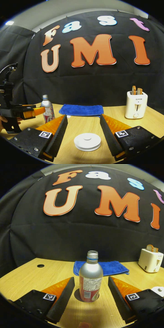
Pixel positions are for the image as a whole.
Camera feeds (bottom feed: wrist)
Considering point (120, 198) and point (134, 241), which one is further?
point (134, 241)

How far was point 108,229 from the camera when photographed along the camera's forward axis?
430 millimetres

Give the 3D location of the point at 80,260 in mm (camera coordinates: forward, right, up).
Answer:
(507, -10, -114)

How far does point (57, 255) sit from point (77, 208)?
1.252 feet

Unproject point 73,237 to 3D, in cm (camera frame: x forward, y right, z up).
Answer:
(45.7, -5.2, 6.0)

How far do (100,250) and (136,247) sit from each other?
31.2 centimetres

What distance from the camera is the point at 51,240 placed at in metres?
0.457

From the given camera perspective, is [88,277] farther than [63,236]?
No

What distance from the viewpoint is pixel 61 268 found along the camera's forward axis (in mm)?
399

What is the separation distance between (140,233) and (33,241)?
32.44 inches

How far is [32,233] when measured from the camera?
42.8 centimetres

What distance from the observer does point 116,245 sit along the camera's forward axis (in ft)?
1.526

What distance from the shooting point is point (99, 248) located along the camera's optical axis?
18.62 inches

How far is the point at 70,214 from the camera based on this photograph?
0.409 metres

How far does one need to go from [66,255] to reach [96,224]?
0.307 meters

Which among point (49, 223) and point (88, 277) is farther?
point (49, 223)

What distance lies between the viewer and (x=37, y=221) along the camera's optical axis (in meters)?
0.408
